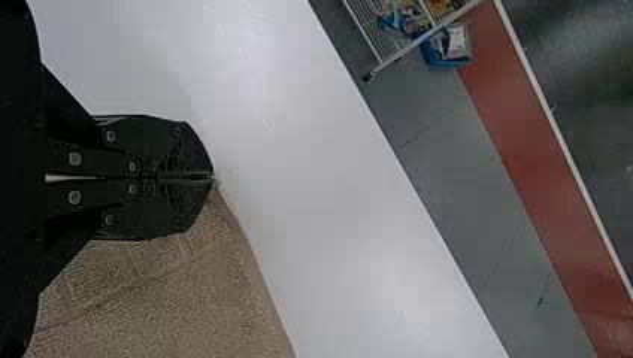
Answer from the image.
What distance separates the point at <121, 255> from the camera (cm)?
17.0
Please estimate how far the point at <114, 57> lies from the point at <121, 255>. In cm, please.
11.3
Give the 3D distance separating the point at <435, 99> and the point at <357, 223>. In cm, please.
156.3
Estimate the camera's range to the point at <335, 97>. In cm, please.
26.3
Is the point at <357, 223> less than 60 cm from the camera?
Yes
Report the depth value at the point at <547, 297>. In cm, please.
183.9
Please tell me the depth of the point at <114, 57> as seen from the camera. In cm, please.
18.5
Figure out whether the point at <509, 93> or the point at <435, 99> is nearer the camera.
point at <435, 99>
